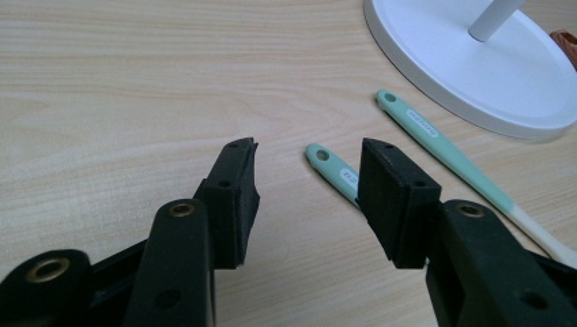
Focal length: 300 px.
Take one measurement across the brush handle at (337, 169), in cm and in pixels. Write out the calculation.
True size ≈ 1.4 cm
Edges: (327, 181), (344, 162)
Size in pixels = √((344 - 327)² + (181 - 162)²) = 25 px
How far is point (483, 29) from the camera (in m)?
0.250
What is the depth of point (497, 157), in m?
0.202
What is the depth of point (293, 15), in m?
0.222
